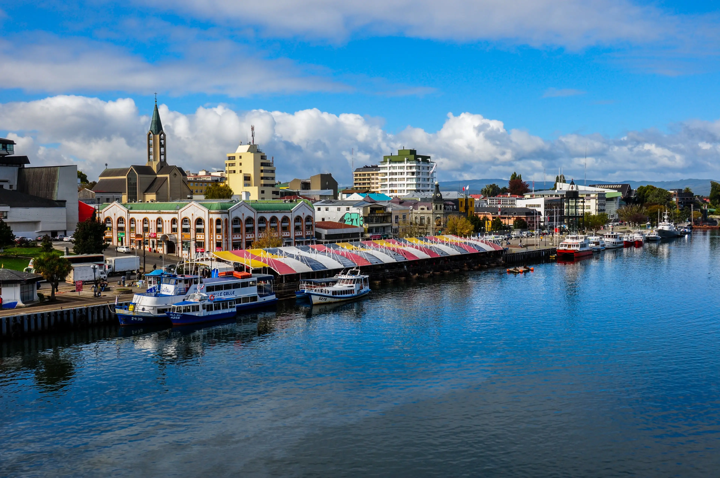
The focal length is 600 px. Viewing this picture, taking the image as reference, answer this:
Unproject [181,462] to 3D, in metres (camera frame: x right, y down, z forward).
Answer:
(-9.35, 11.71, 31.44)

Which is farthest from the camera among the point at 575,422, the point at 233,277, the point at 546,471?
the point at 233,277

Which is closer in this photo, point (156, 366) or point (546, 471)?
point (546, 471)

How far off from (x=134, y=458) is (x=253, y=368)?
15075 millimetres

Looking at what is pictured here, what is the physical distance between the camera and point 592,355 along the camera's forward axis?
4966 cm

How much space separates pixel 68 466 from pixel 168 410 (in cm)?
758

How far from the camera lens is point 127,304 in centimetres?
6000

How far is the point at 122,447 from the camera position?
33.1m

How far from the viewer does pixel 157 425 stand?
35.9 m

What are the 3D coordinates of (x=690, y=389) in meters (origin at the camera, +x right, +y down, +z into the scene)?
(22.80, 10.36, 41.38)

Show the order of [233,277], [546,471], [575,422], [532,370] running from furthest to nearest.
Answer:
[233,277] > [532,370] > [575,422] > [546,471]

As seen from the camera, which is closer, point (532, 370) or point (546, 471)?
point (546, 471)

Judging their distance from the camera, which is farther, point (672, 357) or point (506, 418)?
point (672, 357)

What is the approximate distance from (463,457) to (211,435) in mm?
14272

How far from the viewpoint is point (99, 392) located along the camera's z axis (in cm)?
4075

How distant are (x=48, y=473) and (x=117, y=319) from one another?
3134cm

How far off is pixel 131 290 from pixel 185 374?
27295mm

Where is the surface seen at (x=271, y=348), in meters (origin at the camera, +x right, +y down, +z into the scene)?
(-7.65, 9.52, 52.16)

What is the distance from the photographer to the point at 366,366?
4684 cm

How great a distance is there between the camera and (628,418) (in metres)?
36.8

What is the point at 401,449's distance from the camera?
108 ft

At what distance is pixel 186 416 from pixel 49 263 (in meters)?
33.2

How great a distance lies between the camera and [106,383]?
42562mm
